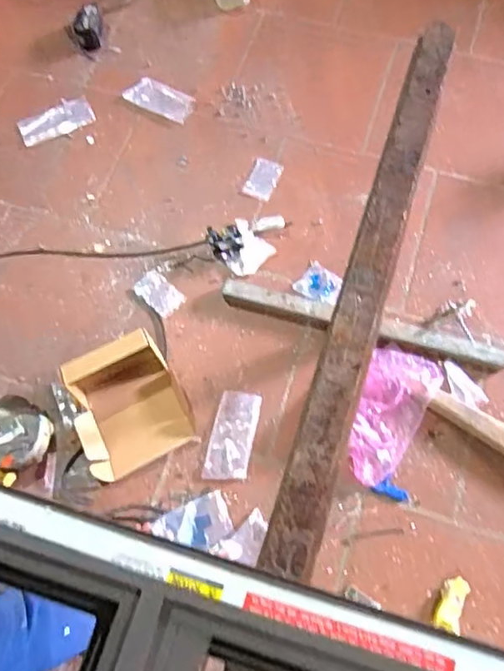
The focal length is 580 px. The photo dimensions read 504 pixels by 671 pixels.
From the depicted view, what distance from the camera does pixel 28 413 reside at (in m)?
1.307

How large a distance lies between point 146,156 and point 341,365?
1218mm

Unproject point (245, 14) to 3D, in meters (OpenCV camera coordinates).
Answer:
(-0.020, -0.949, 1.645)

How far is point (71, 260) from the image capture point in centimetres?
142.1

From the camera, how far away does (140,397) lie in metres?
1.309

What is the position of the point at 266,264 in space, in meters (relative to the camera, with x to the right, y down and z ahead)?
(0.036, -0.173, 1.388)

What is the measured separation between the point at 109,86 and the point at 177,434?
96.7 cm

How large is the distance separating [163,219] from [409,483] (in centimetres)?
83.4

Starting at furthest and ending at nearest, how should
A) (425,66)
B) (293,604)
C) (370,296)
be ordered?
(425,66), (370,296), (293,604)

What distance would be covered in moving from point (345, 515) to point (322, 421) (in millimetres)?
847

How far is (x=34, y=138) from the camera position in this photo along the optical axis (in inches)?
59.43

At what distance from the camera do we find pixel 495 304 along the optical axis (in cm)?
133.1

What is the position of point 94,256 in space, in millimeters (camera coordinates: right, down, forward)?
(-374, -193, 1419)

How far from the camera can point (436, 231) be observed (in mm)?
1391

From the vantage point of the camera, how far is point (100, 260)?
141.4 centimetres

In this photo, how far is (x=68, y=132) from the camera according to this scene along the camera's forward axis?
60.44 inches

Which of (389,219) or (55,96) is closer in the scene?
(389,219)

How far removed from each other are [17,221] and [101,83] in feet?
1.493

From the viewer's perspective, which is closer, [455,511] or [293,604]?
[293,604]

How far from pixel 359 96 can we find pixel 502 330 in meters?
0.728

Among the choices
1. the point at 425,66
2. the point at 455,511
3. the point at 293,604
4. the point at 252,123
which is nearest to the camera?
the point at 293,604

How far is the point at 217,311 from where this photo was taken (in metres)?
1.363

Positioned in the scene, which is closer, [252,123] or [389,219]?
[389,219]
